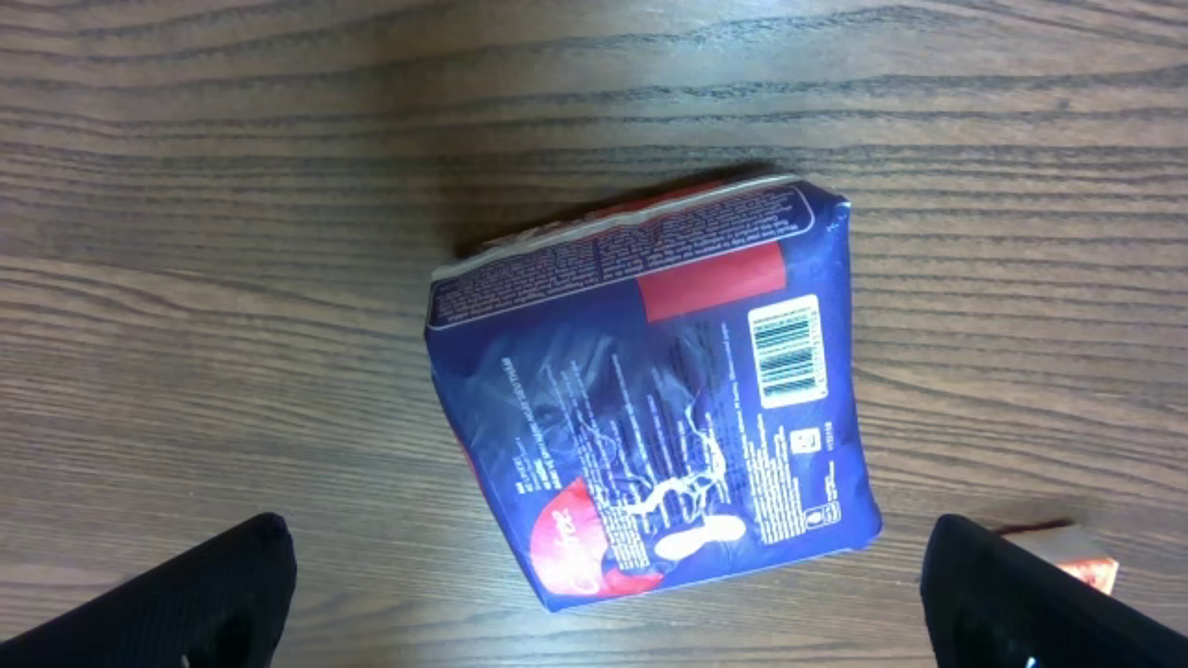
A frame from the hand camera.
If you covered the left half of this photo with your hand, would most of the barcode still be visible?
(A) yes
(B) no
A
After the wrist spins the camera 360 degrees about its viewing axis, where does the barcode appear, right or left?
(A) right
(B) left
A
